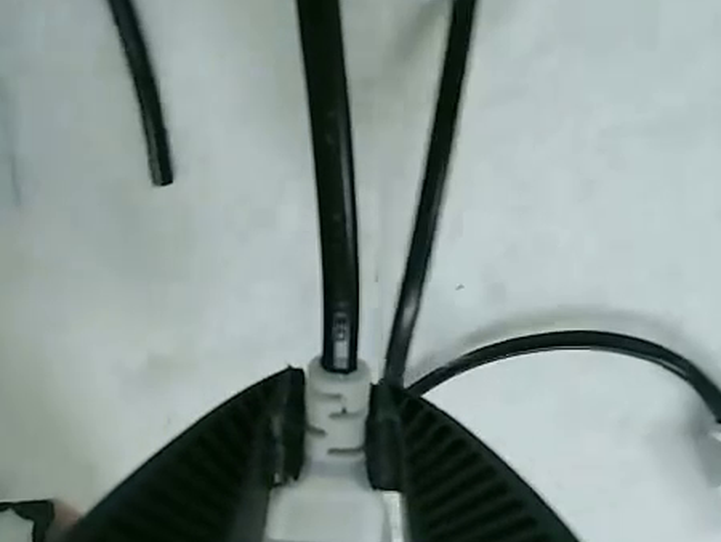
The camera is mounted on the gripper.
The distance between the camera and pixel (612, 116) comes out to 6.0 inches.
The distance between the camera and the white two-prong plug at (329, 515) comes out to 4.9 inches.
The distance between the camera and pixel (186, 339) comes out to 7.7 inches.
The distance between the camera and the desk at (673, 164) comes out to 6.1 inches.
The distance between the camera and pixel (705, 374) comes out to 6.9 inches.
The distance between the camera and pixel (260, 100) comes out to 6.3 inches.
